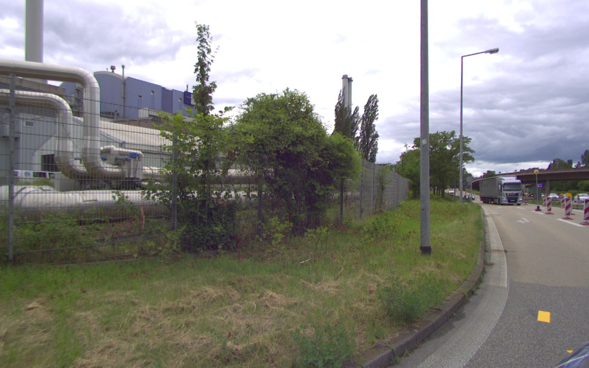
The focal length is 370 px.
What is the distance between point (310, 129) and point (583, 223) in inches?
665

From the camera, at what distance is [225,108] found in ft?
20.2

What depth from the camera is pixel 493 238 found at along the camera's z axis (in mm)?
12593

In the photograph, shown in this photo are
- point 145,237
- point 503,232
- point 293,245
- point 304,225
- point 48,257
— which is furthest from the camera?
point 503,232

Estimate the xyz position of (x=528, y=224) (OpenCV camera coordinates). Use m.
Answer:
(11.32, 1.87, 18.68)

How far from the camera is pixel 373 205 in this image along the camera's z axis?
1681 centimetres

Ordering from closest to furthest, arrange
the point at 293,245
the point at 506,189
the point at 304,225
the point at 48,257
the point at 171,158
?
the point at 48,257
the point at 171,158
the point at 293,245
the point at 304,225
the point at 506,189

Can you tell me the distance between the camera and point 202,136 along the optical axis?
20.4 feet

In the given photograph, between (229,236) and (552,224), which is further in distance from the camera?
(552,224)

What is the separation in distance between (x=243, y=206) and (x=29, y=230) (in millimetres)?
3871

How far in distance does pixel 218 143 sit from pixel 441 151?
55281 mm

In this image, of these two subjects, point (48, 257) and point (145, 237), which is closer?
point (48, 257)

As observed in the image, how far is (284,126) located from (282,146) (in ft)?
2.60

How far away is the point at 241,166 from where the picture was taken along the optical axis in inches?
322

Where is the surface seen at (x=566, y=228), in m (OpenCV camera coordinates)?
(11.22, 1.79, 16.04)

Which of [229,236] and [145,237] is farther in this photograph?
[229,236]

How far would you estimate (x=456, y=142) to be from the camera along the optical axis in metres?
56.4

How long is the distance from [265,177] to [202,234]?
2.33 meters

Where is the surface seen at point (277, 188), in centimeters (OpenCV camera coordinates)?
(-43, 10, 930)

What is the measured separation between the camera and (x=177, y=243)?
22.0ft

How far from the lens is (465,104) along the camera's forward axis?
2764 cm

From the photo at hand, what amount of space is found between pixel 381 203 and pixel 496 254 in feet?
32.3

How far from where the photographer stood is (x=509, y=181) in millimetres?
51617
